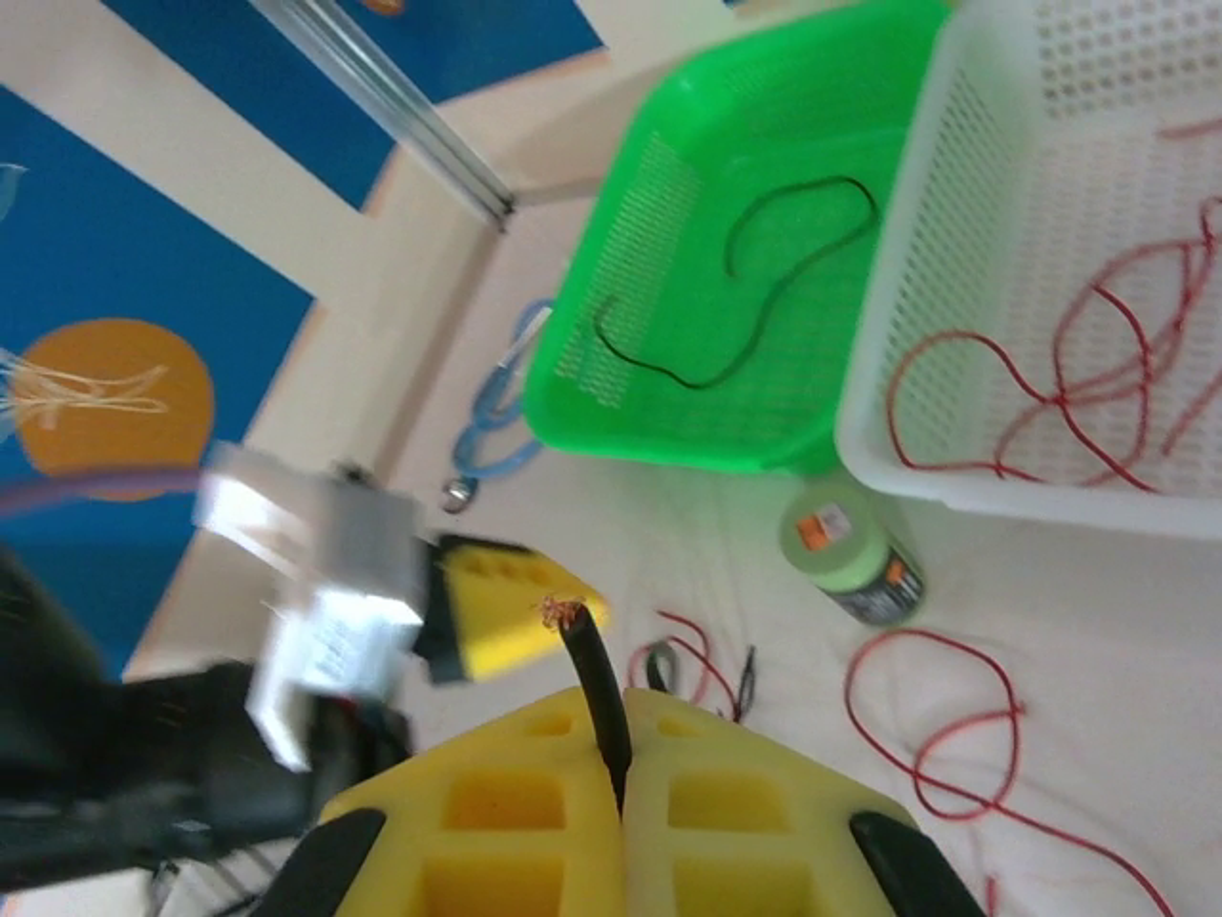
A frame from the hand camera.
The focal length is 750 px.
Pushing the white basket at (1037, 172) from its left side in the image, would it travel toward the middle or the edge of the photo?
Answer: The edge.
To hide the part of the white basket at (1037, 172), which half of the photo should you cover, the right or left?
Answer: Right.
